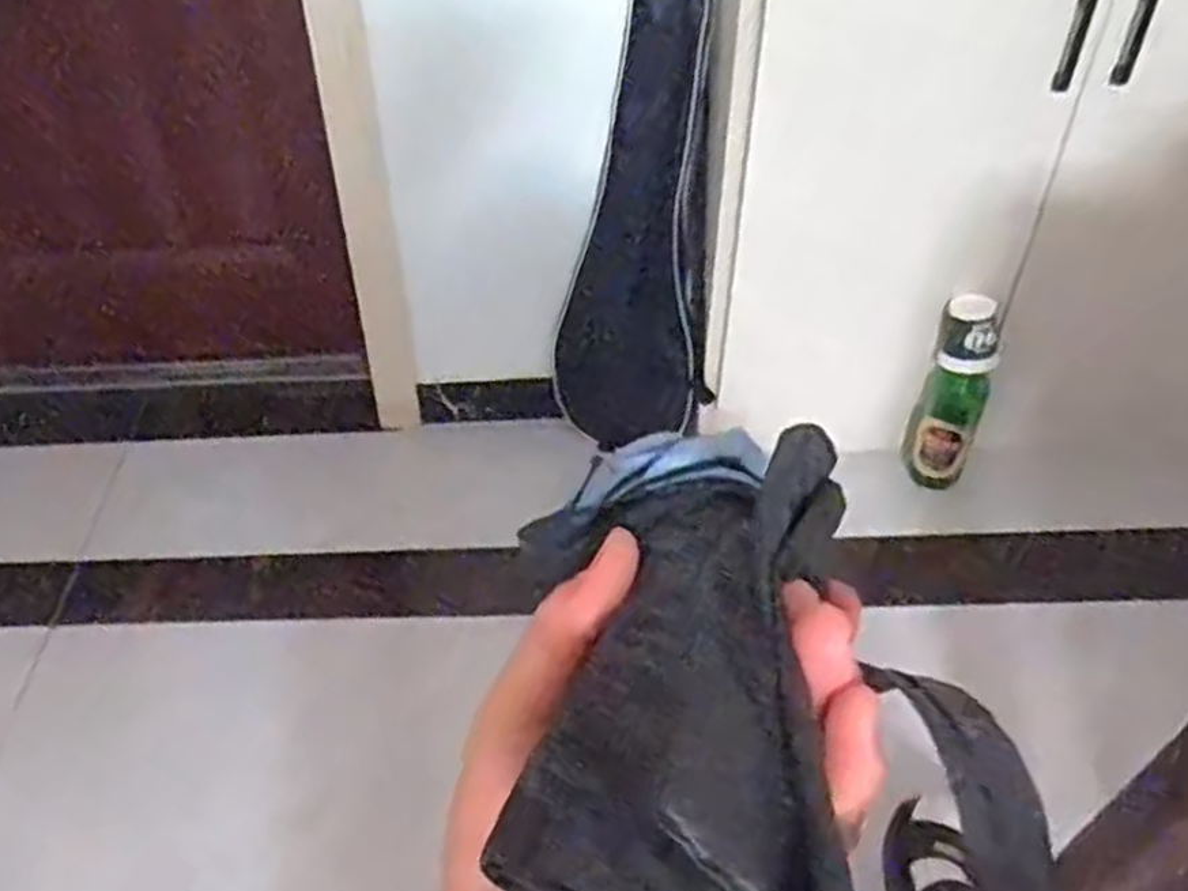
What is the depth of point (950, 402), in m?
1.292
